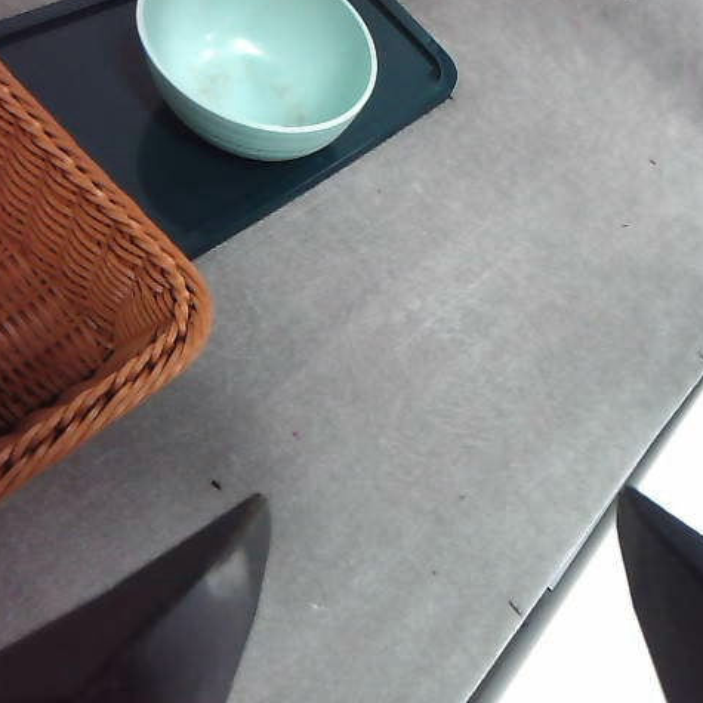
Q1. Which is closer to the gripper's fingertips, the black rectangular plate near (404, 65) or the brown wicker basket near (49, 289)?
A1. The brown wicker basket

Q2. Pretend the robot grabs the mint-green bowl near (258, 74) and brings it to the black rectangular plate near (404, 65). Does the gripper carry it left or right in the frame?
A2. Right

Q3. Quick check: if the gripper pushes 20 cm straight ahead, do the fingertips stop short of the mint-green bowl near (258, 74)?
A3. Yes

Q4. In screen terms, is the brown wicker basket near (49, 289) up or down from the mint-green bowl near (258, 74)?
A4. Down

